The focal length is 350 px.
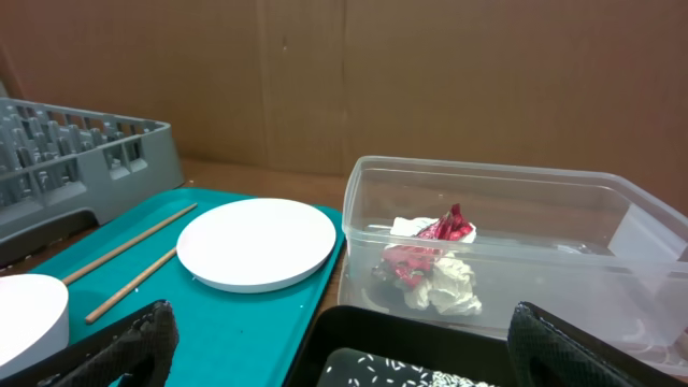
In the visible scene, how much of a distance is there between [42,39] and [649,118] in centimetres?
107.3

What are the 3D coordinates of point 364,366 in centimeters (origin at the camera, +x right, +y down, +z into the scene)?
(2.0, 14.4, 28.6)

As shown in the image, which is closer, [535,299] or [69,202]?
[535,299]

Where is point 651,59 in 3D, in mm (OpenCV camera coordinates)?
(416, -177, 462)

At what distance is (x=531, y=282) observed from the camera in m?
0.28

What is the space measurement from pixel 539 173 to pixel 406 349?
272 mm

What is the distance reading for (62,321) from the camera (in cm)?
26.5

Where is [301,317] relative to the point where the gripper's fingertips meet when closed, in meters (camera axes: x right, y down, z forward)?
(-0.037, 0.085, 0.237)

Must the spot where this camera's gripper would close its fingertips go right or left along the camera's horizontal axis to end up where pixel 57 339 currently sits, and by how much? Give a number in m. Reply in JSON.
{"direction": "left", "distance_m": 0.214}

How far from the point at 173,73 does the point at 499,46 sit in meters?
0.56

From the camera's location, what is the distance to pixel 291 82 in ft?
1.96

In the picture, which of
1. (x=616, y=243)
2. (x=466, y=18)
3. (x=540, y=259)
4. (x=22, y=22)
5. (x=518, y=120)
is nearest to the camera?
(x=540, y=259)

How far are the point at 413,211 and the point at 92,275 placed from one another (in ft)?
1.25

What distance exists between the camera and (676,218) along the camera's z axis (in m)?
0.32

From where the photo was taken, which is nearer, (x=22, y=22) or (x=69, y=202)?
(x=69, y=202)

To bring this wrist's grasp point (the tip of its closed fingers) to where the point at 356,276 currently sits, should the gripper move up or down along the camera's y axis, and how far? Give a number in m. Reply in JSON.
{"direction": "down", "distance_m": 0.043}

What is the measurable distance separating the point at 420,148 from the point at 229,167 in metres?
0.36

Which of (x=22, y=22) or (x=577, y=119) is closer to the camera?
(x=577, y=119)

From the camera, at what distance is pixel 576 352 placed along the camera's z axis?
6.8 centimetres

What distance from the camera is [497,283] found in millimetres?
291

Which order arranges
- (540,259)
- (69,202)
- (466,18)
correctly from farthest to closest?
(466,18)
(69,202)
(540,259)

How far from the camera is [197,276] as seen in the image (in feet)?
1.17

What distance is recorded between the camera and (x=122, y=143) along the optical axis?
1.610ft

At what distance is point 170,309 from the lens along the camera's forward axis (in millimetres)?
94

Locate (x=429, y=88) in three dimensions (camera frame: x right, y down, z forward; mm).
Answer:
(139, -162, 547)

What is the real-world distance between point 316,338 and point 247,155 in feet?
1.55

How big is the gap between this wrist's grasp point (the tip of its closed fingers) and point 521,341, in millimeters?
47
